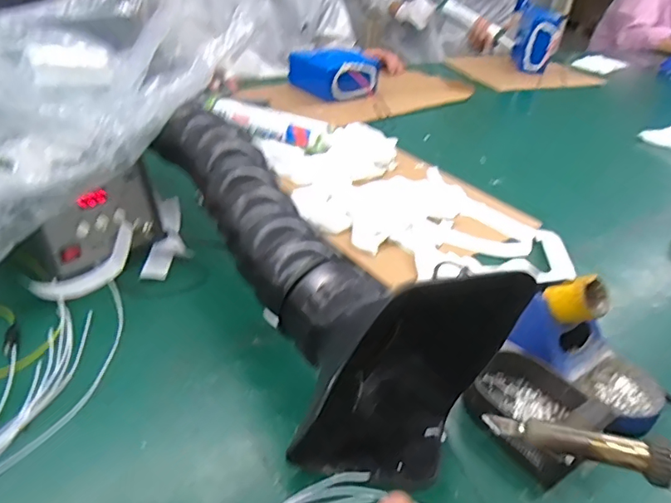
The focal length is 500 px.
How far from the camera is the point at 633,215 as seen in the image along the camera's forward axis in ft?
4.075

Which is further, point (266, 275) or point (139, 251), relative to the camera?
point (139, 251)

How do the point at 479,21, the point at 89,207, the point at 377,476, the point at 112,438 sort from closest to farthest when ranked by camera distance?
the point at 377,476 → the point at 112,438 → the point at 89,207 → the point at 479,21

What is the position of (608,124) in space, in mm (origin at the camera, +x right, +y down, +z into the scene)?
(669, -312, 1233)

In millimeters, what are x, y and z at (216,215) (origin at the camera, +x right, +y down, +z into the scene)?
(-108, -33, 457)

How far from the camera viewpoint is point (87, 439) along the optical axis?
37.7cm

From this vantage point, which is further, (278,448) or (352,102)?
(352,102)

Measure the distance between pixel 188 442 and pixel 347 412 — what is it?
0.381 ft

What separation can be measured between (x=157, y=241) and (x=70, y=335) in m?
0.137

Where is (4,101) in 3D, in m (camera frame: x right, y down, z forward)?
(-0.296, -0.134, 0.450)

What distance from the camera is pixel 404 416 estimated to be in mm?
375

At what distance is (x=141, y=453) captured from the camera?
35.0 cm

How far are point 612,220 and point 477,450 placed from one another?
106.7cm

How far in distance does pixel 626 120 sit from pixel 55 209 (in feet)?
4.255

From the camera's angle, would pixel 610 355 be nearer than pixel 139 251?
Yes

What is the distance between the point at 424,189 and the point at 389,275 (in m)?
0.196

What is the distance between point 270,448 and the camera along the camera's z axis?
0.362 metres

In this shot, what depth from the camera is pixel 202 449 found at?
0.360 meters

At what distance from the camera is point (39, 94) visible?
0.466 metres

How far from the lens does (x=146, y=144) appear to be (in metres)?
0.527

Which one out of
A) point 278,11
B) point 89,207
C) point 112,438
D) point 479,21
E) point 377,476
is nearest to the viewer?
point 377,476

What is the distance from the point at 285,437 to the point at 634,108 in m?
1.328

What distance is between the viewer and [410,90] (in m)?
1.145
